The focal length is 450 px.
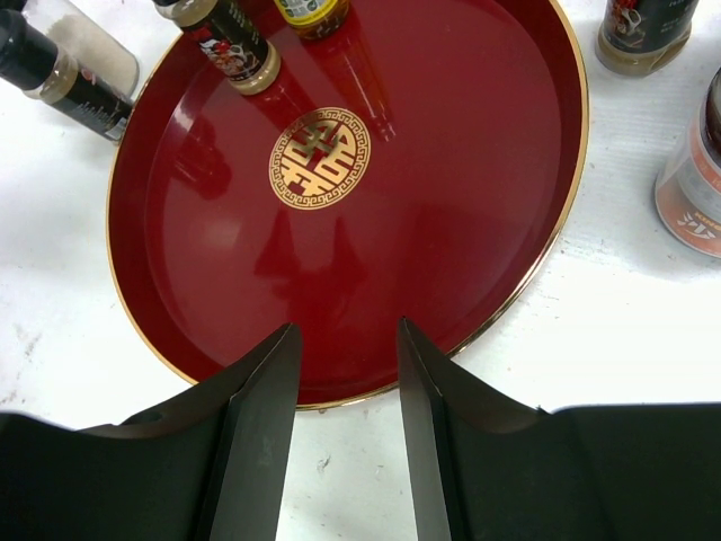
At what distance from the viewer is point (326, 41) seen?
0.982 feet

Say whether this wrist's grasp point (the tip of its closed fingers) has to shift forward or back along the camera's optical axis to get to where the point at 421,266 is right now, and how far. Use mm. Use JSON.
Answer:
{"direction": "forward", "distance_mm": 86}

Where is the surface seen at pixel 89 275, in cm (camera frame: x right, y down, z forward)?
(-20.7, 0.1, 33.3)

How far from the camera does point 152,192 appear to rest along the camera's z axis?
0.322 m

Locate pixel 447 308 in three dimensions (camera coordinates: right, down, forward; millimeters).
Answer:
(43, 17, 224)

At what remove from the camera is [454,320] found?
22.2cm

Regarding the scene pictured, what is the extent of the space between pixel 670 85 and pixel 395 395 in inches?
8.19

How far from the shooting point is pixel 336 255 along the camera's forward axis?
10.07 inches

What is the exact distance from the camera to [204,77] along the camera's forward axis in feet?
1.095

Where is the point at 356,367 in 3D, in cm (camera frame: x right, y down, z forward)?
(-0.3, 4.9, 23.5)

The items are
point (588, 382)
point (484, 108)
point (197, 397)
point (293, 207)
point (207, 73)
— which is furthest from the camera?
point (207, 73)

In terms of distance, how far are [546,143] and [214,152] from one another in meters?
0.218

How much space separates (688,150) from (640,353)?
8.8 centimetres

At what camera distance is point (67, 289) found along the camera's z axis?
0.338 m

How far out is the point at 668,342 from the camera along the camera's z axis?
7.57 inches

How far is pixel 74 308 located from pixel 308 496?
0.230 m

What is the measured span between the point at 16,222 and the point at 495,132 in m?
0.401

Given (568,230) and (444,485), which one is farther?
(568,230)

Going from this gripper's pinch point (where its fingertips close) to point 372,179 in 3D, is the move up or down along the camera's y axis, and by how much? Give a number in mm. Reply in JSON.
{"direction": "up", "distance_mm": 75}

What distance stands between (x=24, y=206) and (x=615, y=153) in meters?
0.453

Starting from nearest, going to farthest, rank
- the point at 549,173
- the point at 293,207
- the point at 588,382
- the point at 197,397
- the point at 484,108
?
the point at 197,397 < the point at 588,382 < the point at 549,173 < the point at 484,108 < the point at 293,207

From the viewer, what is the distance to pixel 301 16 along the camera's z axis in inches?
11.02

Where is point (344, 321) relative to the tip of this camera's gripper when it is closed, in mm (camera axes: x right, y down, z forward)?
(-5, 7, 95)

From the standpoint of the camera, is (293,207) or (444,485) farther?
(293,207)

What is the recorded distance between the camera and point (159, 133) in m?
0.329

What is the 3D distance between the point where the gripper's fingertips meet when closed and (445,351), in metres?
0.072
